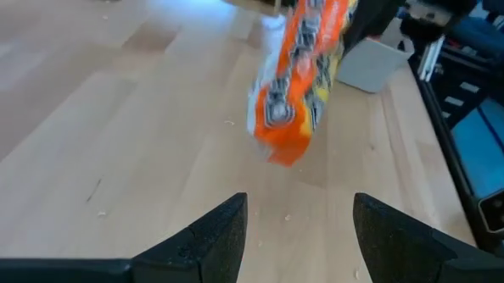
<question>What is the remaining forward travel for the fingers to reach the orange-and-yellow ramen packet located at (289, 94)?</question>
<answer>0.068 meters forward.</answer>
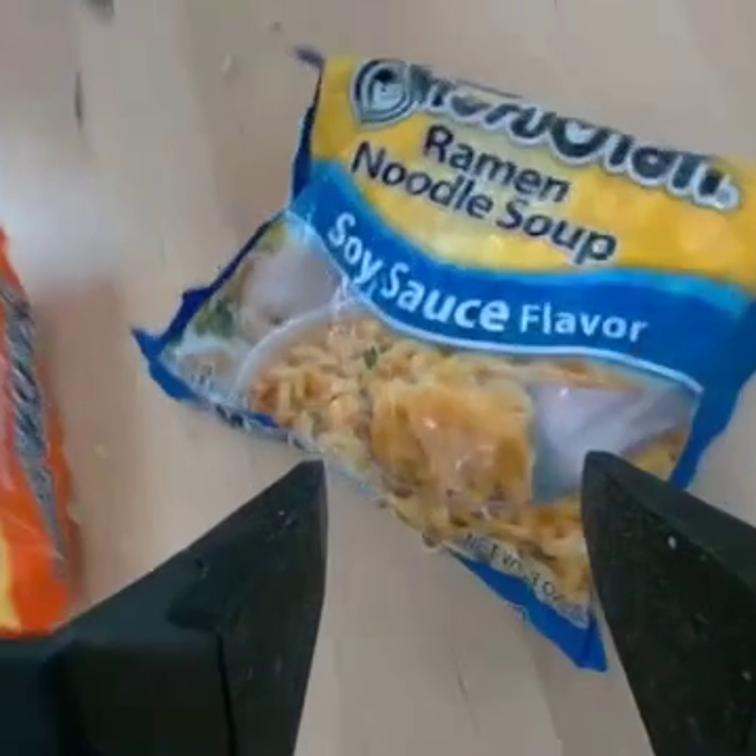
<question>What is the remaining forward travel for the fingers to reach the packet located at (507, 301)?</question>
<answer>0.048 meters forward.</answer>
